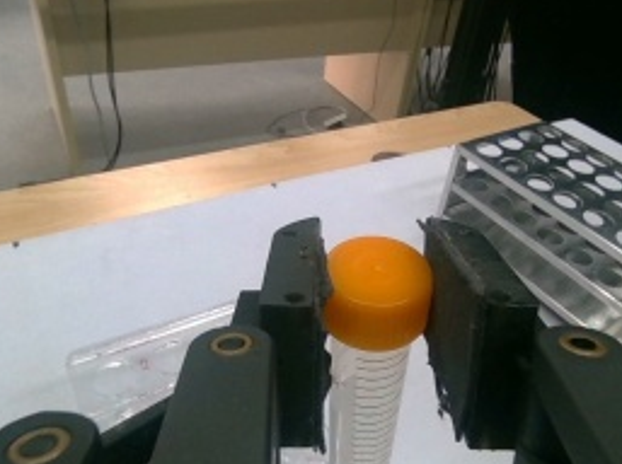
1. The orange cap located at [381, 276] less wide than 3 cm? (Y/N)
Y
